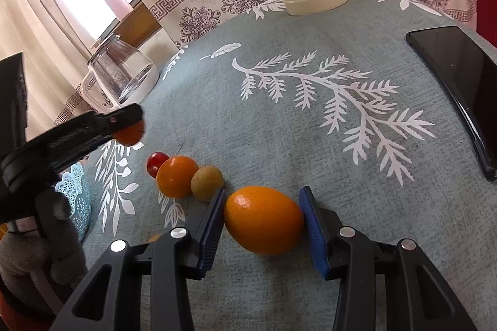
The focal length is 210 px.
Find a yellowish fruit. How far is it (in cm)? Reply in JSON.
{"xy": [206, 179], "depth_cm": 14.9}
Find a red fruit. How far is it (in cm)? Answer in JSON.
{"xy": [155, 160], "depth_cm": 20.3}
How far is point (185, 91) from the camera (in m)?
0.32
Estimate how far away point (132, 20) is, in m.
0.52
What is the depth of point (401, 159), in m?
0.11
